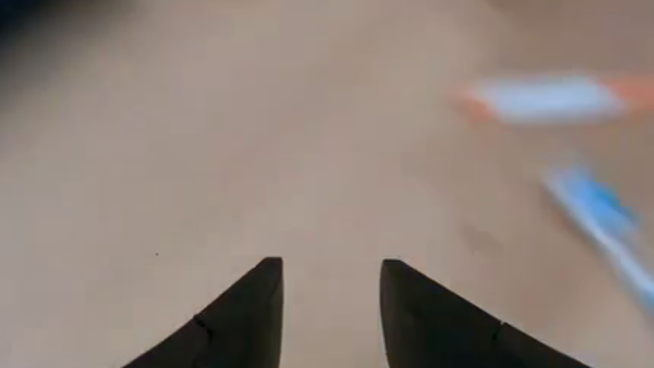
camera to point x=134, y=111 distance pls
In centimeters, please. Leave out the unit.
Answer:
23.0
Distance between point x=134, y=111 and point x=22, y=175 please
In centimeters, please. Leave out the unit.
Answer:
6.0
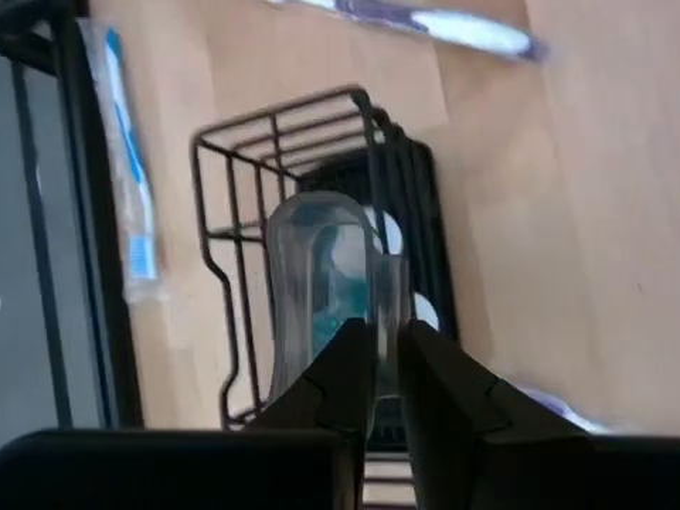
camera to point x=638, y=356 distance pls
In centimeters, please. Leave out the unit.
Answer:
20.1
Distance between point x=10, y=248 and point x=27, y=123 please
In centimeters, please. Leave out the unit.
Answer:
45.9
